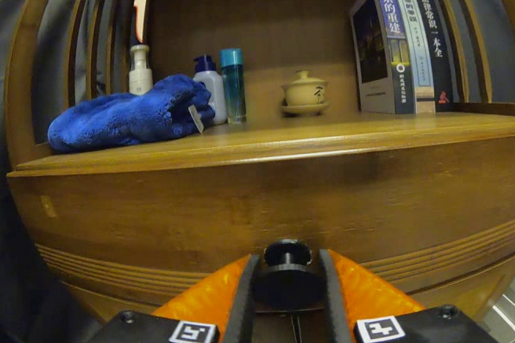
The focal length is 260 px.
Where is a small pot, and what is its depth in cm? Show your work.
Location: (307, 89)
Endpoints: (282, 87), (326, 87)
Size in the image = 326 - 282 = 44 px
True size ~ 7.7 cm
Distance from the camera = focal length * true size / size in the image = 260 * 7.7 / 44 = 45.5 cm
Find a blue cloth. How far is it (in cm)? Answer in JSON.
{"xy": [115, 120], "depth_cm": 20.6}
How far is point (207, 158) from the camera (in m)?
0.159
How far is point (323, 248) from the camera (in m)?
0.167
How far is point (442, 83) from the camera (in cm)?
32.4
